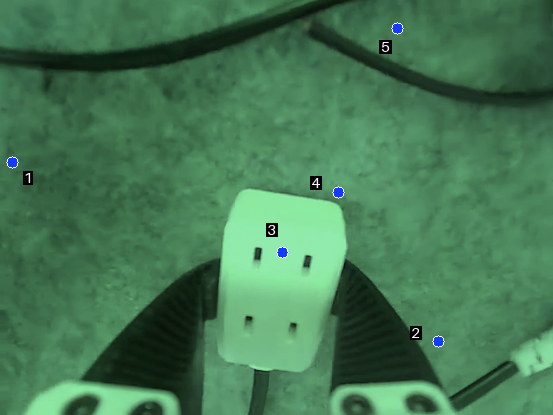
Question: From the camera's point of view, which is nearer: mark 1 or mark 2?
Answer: Mark 1.

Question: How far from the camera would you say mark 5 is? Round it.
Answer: Approximately 12 centimeters.

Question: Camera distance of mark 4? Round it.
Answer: Approximately 13 centimeters.

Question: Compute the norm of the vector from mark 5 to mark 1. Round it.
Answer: Approximately 12 centimeters.

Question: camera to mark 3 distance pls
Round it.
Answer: Approximately 10 centimeters.

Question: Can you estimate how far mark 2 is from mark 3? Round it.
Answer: Approximately 9 centimeters.

